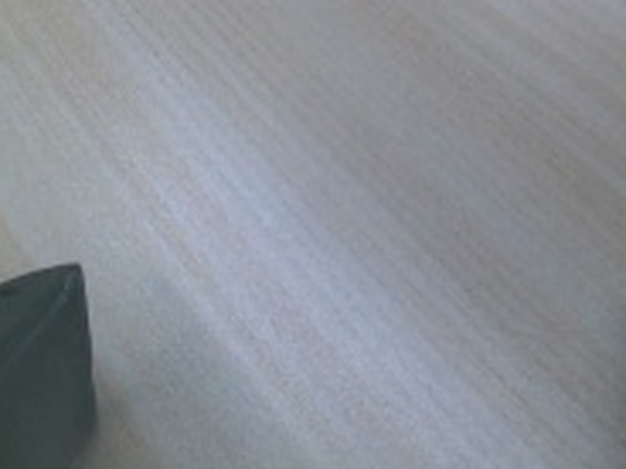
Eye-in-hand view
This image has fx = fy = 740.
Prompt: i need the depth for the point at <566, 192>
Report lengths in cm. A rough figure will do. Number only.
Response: 12

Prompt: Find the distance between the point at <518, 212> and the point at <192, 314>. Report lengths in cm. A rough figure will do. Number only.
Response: 5

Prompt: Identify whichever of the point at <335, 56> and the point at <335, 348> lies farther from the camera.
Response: point at <335, 56>

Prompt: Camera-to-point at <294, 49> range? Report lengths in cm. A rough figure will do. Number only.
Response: 14

